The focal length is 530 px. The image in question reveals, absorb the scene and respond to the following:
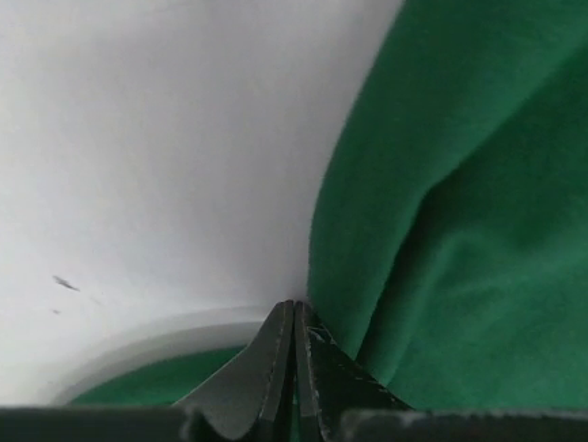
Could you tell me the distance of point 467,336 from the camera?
15.7cm

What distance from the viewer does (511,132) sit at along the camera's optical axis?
121 mm

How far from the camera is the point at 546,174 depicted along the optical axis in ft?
0.408

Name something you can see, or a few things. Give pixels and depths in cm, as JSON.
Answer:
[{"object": "green cloth", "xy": [542, 188], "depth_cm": 12.6}]

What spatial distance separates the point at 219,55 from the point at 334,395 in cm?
7.2

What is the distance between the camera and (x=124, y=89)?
0.119 metres

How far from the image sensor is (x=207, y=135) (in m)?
0.123

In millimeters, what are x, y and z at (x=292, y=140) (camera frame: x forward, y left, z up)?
(121, 1, 18)

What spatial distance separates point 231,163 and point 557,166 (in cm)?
7.6

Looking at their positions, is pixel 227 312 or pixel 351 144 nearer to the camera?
pixel 351 144

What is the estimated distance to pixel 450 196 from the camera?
130mm

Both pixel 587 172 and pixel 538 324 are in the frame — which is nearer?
pixel 587 172

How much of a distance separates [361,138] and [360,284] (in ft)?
0.135

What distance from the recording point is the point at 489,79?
110 mm

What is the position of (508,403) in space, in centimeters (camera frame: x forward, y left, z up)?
(16.9, -7.0, -6.0)

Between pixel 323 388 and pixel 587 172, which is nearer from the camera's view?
pixel 323 388

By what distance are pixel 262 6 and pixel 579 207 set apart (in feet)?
0.282

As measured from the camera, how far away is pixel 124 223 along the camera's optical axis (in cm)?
14.1
